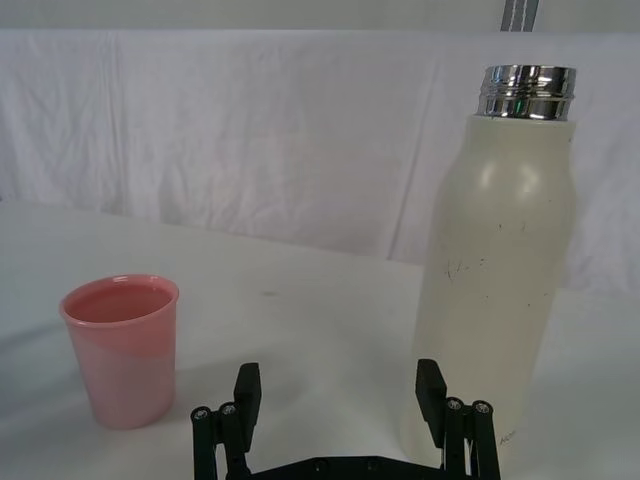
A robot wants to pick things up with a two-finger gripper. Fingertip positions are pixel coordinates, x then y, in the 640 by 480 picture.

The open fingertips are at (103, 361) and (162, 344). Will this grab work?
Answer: No

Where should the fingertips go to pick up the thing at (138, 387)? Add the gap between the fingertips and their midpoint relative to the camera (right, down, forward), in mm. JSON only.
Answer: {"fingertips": [[47, 349], [196, 318]], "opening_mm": 89, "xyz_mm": [-129, 57, 259]}

